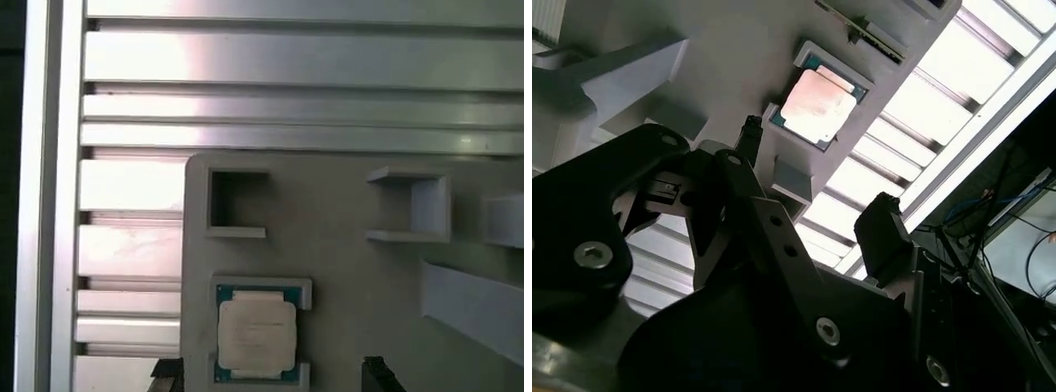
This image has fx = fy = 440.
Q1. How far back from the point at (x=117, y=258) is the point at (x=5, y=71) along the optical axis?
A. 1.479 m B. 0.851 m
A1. B. 0.851 m

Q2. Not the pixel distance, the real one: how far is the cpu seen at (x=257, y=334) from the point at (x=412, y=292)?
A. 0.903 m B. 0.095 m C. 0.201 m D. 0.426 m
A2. B. 0.095 m

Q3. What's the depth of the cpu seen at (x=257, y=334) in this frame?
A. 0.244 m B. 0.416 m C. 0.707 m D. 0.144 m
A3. A. 0.244 m

